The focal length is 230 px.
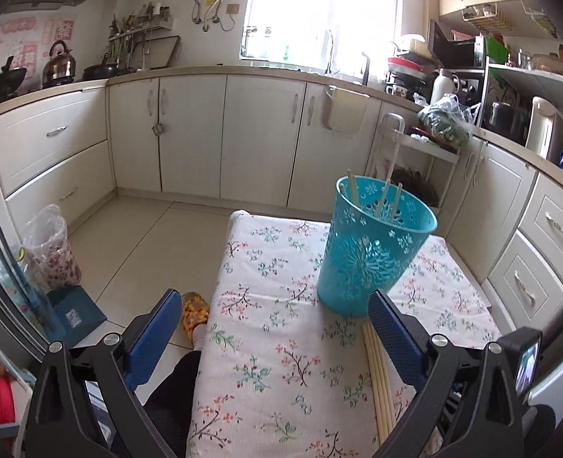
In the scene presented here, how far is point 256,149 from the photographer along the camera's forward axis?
1070mm

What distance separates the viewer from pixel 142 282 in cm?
76.2

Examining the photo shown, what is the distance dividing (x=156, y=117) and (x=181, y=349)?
3.530ft

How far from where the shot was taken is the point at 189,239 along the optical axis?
3.339 ft

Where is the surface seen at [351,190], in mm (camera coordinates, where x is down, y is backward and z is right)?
(-48, -279, 89)

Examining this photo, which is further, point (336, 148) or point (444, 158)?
point (336, 148)

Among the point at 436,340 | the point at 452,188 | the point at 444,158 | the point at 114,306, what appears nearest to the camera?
the point at 436,340

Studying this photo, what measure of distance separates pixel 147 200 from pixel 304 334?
133.4 centimetres

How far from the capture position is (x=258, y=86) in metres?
0.899

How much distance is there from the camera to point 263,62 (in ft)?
4.119

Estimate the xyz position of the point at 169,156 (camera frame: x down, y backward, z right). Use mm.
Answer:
(-388, -1094, -597)

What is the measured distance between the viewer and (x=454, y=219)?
82.8 centimetres

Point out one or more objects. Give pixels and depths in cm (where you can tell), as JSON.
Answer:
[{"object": "plastic bag", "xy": [51, 245]}, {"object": "floral tablecloth", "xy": [275, 357], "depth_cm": 22.8}, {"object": "teal cut-out plastic basket", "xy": [372, 245], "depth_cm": 21.7}, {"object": "blue box", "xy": [75, 313]}]

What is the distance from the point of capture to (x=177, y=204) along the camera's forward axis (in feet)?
4.075

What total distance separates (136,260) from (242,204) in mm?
635

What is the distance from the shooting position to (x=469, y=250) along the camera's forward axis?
71.0 centimetres

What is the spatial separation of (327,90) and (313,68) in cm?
60.9
